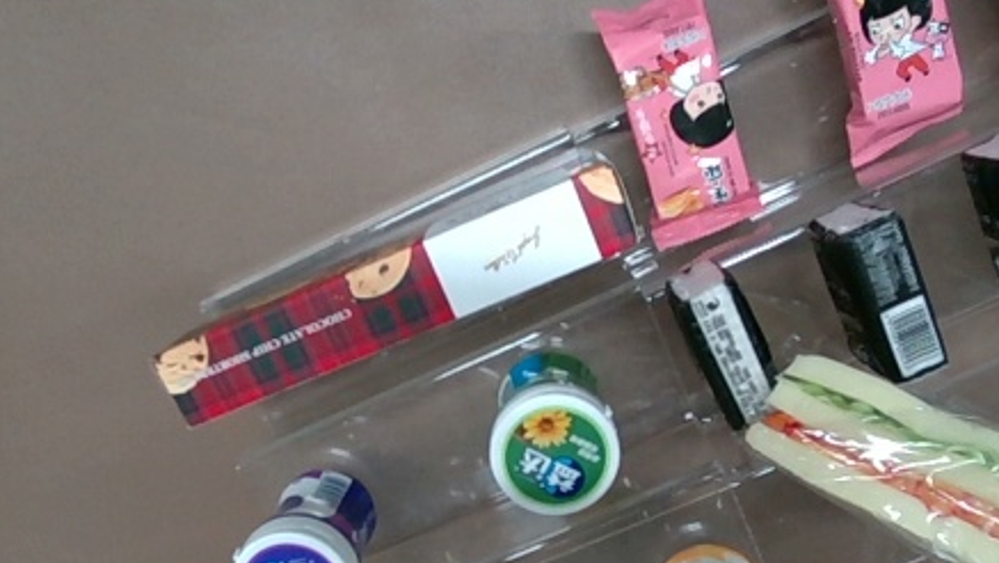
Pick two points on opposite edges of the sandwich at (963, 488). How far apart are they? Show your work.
Actual size ≈ 5.0 cm
Edge pixels: (931, 551), (994, 431)
Apparent size = √((994 − 931)² + (551 − 431)²) = 136 px
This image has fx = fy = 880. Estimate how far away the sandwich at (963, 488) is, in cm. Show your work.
Depth = focal length × actual size ÷ apparent size = 880 × 5.0 ÷ 136 = 32.4 cm
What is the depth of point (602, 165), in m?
0.397
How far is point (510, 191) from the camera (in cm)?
41.9
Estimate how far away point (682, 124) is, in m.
0.430
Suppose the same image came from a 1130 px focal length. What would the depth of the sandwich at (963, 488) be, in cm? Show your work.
Depth = focal length × actual size ÷ apparent size = 1130 × 5.0 ÷ 136 = 41.5 cm
